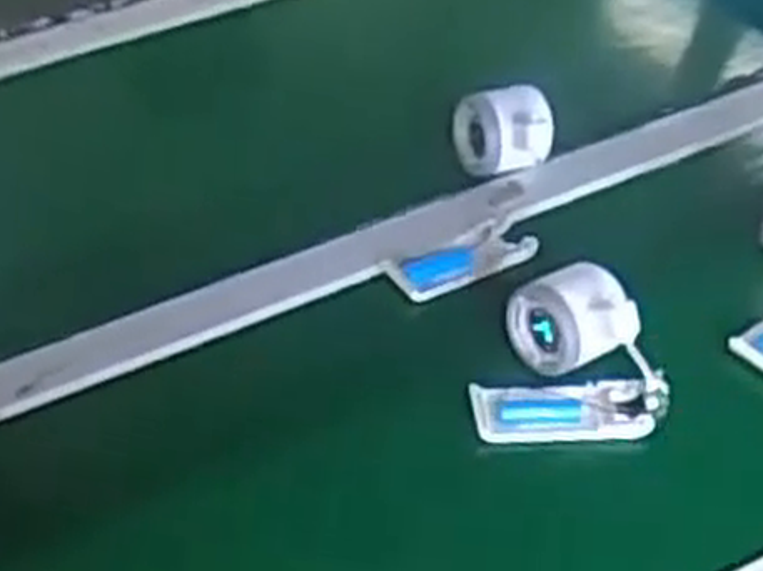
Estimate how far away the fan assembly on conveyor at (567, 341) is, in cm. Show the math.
Edge pixels: (468, 388), (670, 388)
True span ~ 12.3 cm
Apparent span = 670 - 468 = 202 px
Focal length ~ 1310 px
Distance = focal length * true span / apparent span = 1310 * 12.3 / 202 = 79.8 cm
